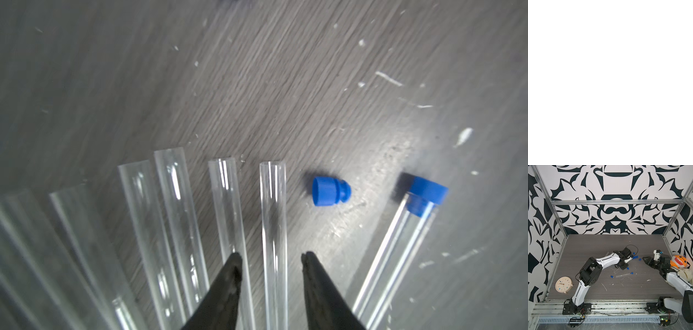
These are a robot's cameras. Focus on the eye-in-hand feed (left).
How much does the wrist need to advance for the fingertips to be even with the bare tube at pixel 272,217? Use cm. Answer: 2.9 cm
